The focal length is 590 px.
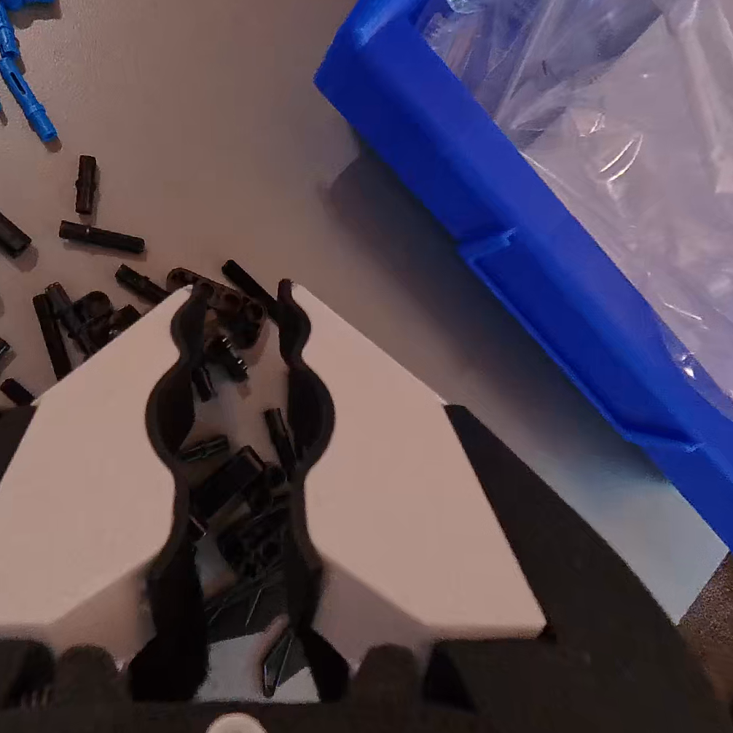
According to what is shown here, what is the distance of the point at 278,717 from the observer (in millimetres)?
52

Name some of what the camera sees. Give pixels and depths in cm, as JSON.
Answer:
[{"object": "short black beam", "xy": [228, 309], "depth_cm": 17.0}, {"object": "blue bin", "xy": [527, 214], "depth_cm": 15.4}]

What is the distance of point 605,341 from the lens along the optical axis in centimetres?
16.8

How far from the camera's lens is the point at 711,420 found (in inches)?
6.99

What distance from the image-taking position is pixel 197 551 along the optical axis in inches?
6.79

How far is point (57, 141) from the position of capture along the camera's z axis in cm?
15.2
